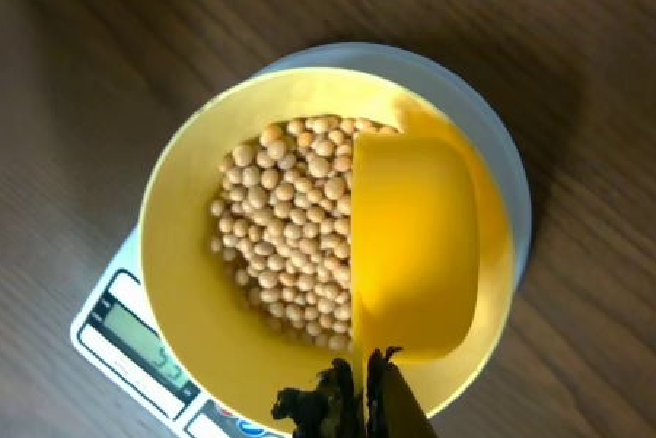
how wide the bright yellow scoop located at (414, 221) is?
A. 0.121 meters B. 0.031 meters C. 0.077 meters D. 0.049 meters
B.
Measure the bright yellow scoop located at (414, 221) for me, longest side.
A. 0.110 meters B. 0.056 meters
B.
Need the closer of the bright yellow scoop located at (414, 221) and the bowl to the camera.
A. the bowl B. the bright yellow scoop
B.
